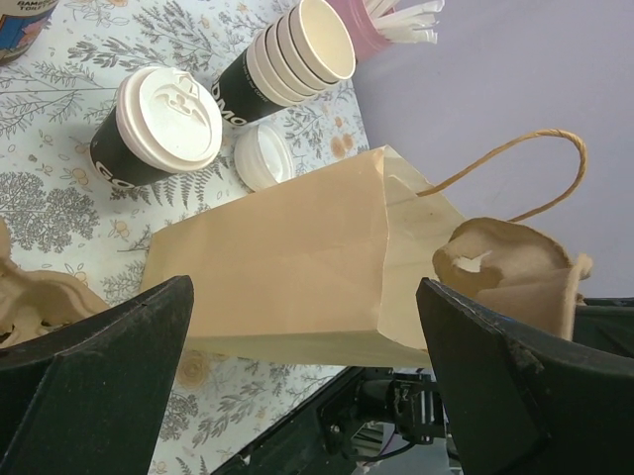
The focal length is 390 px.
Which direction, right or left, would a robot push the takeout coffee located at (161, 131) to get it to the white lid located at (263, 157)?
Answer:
right
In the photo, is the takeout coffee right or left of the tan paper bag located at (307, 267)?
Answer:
left
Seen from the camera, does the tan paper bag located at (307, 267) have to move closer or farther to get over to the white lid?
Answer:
farther
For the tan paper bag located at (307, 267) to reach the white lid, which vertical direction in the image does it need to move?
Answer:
up
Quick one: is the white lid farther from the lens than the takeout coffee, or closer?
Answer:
farther
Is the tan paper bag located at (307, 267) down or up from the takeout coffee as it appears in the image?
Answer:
down
